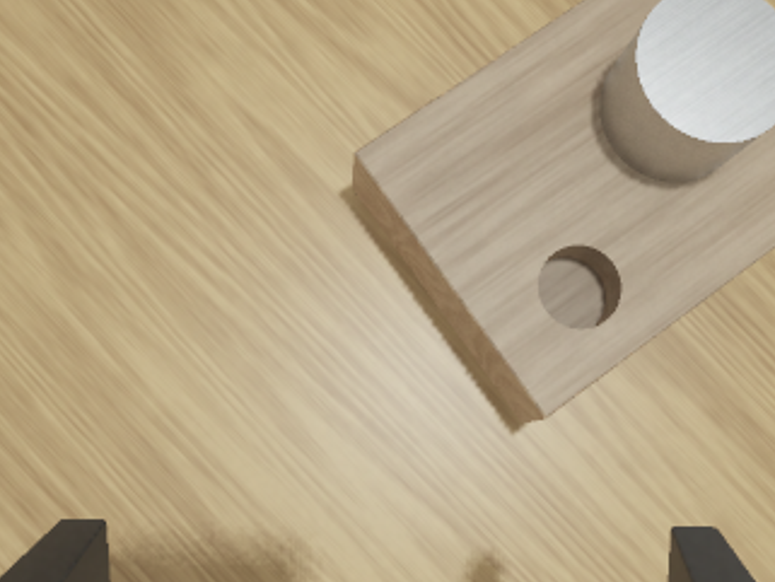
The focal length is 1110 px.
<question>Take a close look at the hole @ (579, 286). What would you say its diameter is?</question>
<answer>0.8 inches</answer>
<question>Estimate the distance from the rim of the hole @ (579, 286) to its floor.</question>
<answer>0.6 inches</answer>
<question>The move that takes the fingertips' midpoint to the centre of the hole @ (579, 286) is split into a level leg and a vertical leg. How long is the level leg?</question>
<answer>2.9 inches</answer>
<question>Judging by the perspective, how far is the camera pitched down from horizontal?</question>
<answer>81°</answer>
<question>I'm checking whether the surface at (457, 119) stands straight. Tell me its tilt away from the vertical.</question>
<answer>90°</answer>
